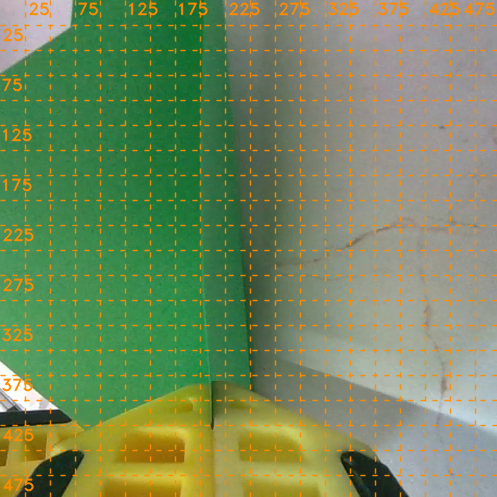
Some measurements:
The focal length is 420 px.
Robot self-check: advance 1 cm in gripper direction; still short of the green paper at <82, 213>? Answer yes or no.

Yes

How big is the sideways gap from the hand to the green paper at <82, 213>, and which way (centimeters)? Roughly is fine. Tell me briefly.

Estimate: 3 cm to the left.

